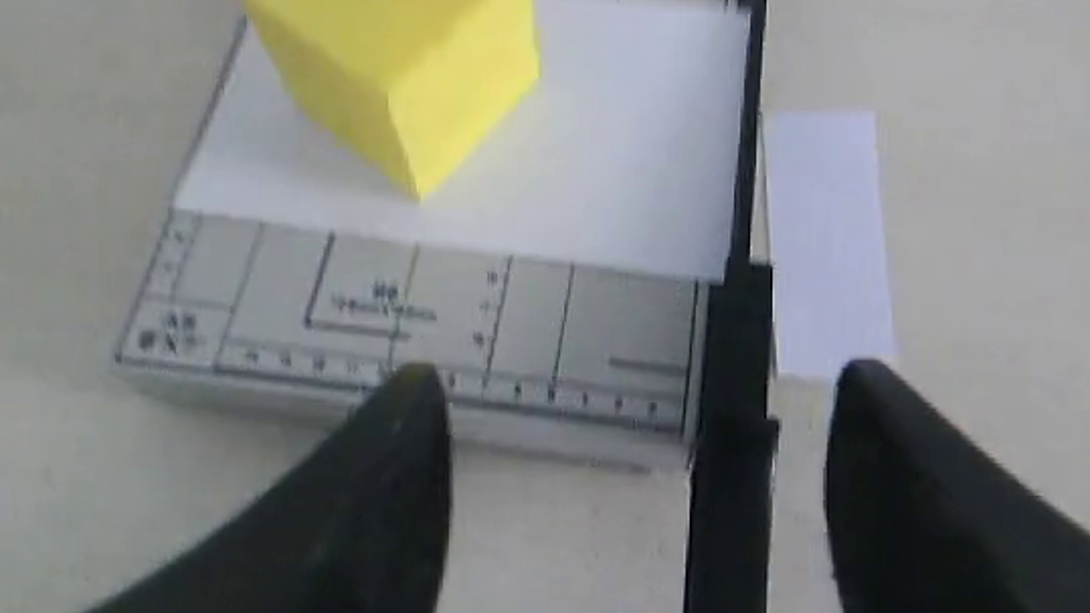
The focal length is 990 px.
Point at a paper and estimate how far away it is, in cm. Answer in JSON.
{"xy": [834, 314], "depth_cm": 35.0}
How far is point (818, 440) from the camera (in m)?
0.33
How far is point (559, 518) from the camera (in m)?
0.32
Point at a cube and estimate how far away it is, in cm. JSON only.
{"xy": [393, 11], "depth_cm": 28.6}
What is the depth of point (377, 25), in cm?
28.3
